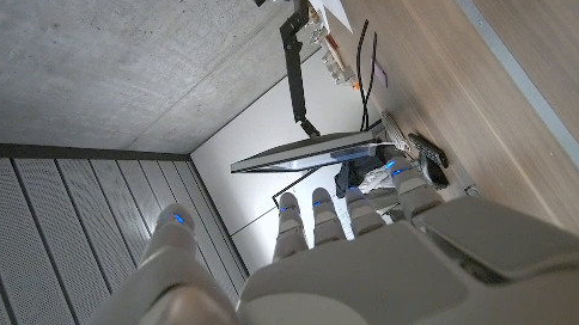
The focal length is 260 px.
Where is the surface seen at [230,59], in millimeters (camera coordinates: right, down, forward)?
(-394, -622, 1756)

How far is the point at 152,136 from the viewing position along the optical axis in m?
2.020

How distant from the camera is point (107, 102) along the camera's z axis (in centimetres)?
144.0

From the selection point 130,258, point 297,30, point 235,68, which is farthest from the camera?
point 235,68

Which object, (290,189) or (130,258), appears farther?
(290,189)

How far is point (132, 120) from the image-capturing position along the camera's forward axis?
5.566 feet

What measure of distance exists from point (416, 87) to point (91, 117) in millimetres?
1670

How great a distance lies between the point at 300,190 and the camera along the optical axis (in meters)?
2.103

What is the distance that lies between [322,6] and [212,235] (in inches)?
74.65

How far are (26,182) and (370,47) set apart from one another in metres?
1.635

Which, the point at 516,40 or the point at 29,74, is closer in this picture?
the point at 516,40

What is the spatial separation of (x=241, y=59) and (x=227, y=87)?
296mm

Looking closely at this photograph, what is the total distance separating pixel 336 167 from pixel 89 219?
5.326 feet

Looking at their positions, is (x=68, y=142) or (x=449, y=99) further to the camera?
(x=68, y=142)

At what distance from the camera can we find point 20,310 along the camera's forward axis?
3.177ft

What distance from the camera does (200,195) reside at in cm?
249.0

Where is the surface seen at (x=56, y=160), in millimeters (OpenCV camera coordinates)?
(-1328, -8, 1440)

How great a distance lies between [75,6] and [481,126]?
128.6 centimetres

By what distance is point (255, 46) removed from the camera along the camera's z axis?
180.0 cm

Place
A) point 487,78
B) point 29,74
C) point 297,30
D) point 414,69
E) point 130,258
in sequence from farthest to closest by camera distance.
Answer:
point 130,258, point 29,74, point 297,30, point 414,69, point 487,78

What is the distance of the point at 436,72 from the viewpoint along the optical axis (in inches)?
15.27

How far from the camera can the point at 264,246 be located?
2463 millimetres

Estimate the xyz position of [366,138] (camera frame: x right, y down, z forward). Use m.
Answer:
(0.169, -0.048, 0.600)
